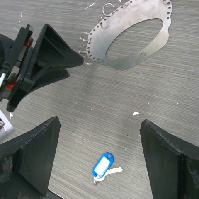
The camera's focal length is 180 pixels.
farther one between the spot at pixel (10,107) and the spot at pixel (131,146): spot at pixel (131,146)
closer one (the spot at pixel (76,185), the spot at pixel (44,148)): spot at pixel (44,148)
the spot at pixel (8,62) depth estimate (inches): 8
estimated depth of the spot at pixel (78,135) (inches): 13
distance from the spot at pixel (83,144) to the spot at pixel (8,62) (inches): 7
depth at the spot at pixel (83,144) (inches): 13
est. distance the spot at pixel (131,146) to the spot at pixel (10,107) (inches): 8
